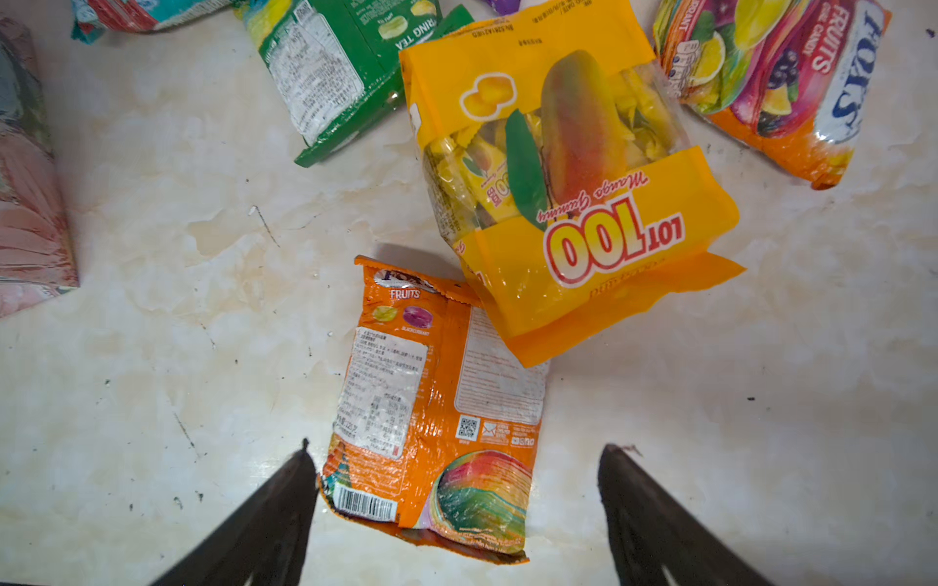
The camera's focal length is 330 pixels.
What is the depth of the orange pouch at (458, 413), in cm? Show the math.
Actual size ~ 11.7 cm
Edge pixels: (341, 395), (539, 427)
Size in the image = sqrt((539 - 341)**2 + (427 - 395)**2) = 201 px
Distance = focal length * actual size / size in the image = 330 * 11.7 / 201 = 19.2 cm
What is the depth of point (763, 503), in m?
0.20
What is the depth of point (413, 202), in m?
0.23
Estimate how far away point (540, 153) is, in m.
0.17
